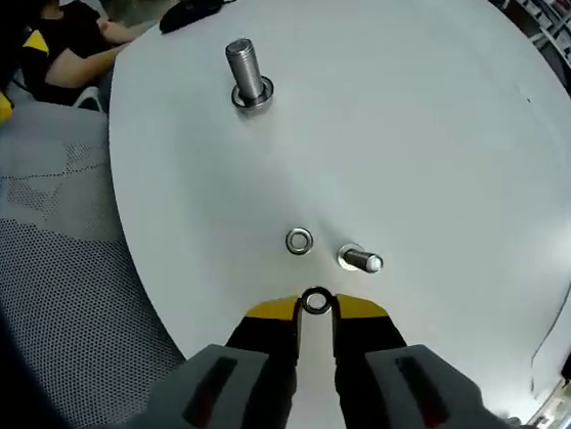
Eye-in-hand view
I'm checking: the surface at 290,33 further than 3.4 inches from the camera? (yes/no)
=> yes
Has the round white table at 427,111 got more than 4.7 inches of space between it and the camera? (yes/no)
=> yes
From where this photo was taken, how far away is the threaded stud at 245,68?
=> Close to 4.8 inches.
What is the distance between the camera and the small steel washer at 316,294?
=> That's 4.9 inches.
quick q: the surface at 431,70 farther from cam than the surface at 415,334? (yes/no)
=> yes
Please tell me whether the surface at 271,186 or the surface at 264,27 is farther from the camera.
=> The surface at 264,27 is further away.
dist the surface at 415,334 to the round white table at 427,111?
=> I get 8.3 inches.
